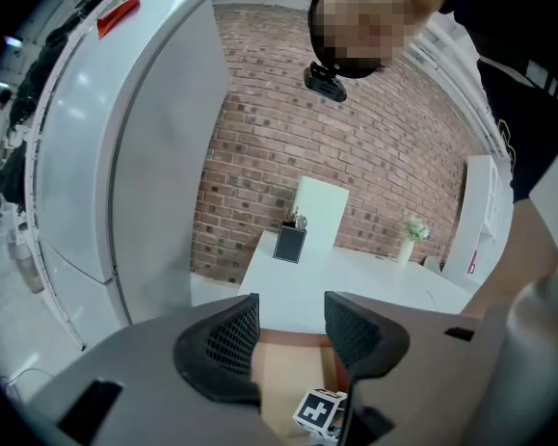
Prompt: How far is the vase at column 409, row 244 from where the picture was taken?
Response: 683 mm

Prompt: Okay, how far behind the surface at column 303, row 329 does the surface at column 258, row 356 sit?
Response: 85 mm

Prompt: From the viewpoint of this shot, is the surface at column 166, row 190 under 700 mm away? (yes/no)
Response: Yes

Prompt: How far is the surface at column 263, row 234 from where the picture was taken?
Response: 709 mm

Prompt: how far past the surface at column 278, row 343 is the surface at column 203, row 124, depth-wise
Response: 157 mm

